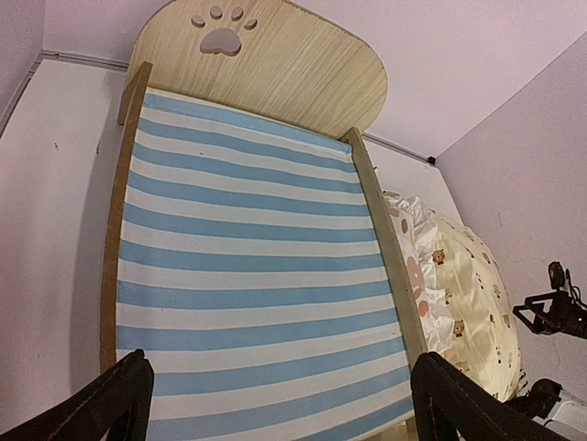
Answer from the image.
Tell me how far into the scene the point at column 325, row 121 sits, measured from the camera.
Options: 19.2 inches | 28.1 inches
19.2 inches

Find the depth of the point at column 461, row 114.
Options: 20.8 inches | 32.2 inches | 13.4 inches | 8.7 inches
32.2 inches

I'm checking: the point at column 214, row 105 further than 20 inches from the camera?
Options: Yes | No
No

